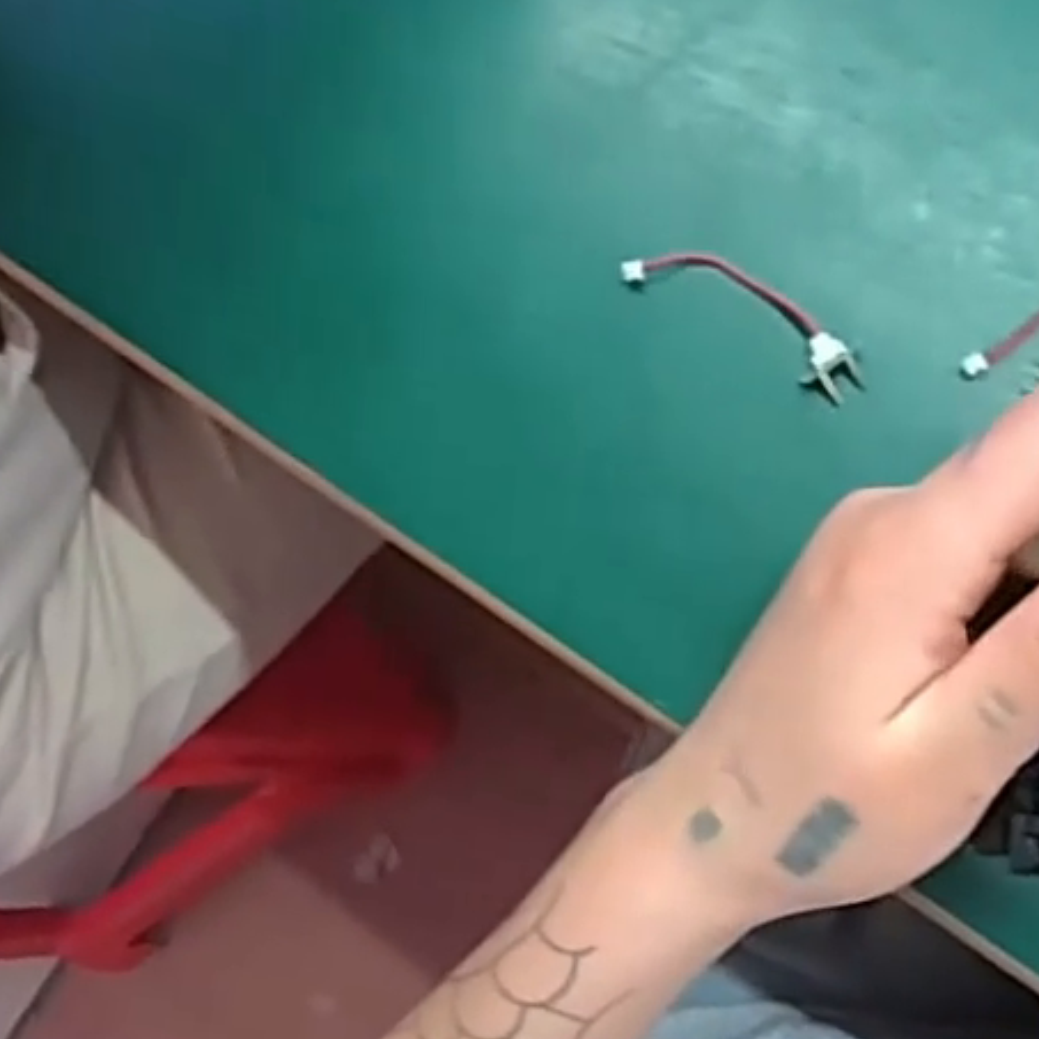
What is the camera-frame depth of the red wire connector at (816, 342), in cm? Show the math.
Edge pixels: (635, 258), (860, 383)
True size across the view: about 6.1 cm
Size in pixels = sqrt((860 - 635)^2 + (383 - 258)^2) = 257 px
Focal length: about 1300 px
Depth = focal length * true size / size in pixels = 1300 * 6.1 / 257 = 30.9 cm
